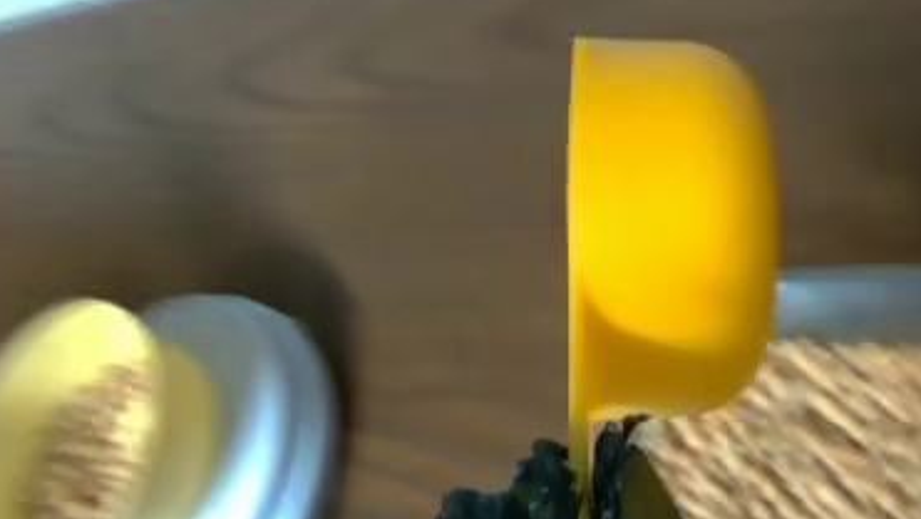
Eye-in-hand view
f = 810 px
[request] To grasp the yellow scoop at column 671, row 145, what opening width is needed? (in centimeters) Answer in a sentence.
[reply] Width-wise, the yellow scoop at column 671, row 145 comes in at 2.9 centimeters.
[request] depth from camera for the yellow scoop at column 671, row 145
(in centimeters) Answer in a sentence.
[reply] Along the camera's viewing axis, the yellow scoop at column 671, row 145 is 10.9 centimeters out.
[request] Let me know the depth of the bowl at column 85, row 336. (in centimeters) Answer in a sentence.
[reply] Seen from the camera, the bowl at column 85, row 336 lies at a depth of 35.0 centimeters.
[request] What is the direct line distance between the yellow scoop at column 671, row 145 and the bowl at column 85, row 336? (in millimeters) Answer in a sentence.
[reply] The distance of the yellow scoop at column 671, row 145 from the bowl at column 85, row 336 is about 333 millimeters.
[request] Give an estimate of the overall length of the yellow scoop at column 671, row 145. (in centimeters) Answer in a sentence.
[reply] From one end to the other, the yellow scoop at column 671, row 145 is roughly 5.3 centimeters.
